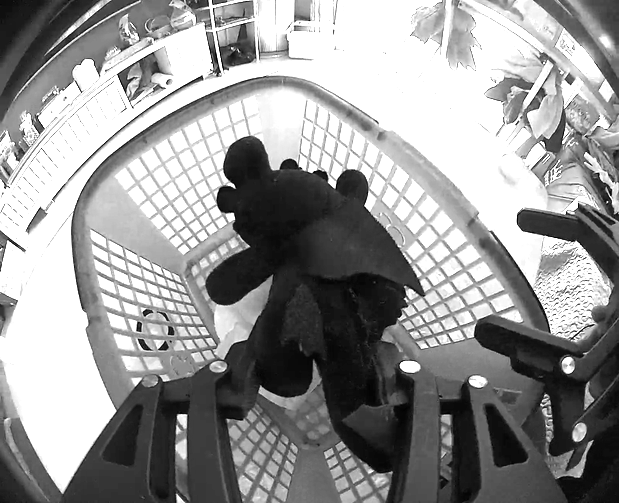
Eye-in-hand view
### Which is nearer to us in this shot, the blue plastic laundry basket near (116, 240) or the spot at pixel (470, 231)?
The closer one is the spot at pixel (470, 231).

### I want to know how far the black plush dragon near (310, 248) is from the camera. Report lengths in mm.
Roughly 101 millimetres from the viewpoint.

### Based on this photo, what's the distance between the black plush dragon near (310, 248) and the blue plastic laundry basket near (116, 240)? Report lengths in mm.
The distance is about 130 millimetres.

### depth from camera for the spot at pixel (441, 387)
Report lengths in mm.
Around 65 millimetres.

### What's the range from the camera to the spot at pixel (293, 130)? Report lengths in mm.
156 millimetres or so.

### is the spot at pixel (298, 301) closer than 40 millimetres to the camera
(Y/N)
N

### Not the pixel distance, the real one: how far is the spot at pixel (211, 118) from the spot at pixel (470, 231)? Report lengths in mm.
The distance is about 167 millimetres.

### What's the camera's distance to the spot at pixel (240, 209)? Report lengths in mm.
111 millimetres.

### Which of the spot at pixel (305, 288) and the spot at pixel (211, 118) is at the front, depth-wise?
The spot at pixel (305, 288) is in front.

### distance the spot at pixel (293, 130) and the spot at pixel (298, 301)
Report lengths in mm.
Just about 130 millimetres.

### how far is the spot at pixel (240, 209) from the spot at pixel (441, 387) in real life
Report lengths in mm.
About 115 millimetres apart.

